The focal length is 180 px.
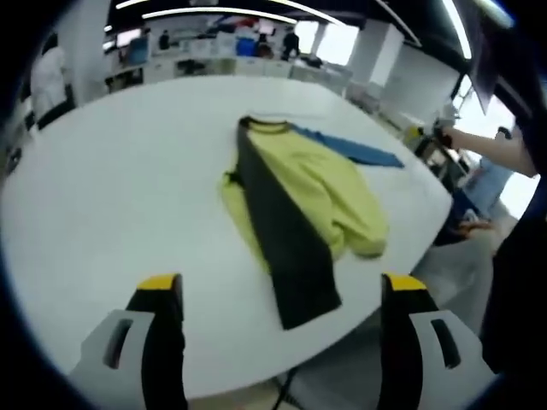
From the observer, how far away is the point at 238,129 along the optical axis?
0.397 m

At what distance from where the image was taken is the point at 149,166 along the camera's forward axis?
287mm

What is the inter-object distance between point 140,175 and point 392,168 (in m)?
0.689

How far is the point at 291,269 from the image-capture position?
0.213 meters

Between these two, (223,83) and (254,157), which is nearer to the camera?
(254,157)

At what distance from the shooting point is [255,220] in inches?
10.32

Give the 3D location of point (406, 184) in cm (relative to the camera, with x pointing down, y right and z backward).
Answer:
(-5.2, 40.4, -47.9)

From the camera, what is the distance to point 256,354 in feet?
0.494

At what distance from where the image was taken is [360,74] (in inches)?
124.22

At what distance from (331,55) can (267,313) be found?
565.5cm

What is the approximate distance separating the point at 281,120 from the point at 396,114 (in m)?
4.770

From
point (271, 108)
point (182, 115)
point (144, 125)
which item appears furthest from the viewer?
point (271, 108)

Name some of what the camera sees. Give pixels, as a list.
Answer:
- white table (102, 196)

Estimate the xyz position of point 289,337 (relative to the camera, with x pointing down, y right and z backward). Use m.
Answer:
(0.165, 0.011, -0.172)

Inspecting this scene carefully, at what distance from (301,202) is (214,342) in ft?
0.824

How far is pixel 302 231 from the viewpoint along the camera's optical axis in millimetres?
259

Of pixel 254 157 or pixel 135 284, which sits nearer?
pixel 135 284

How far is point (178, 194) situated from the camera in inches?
10.55
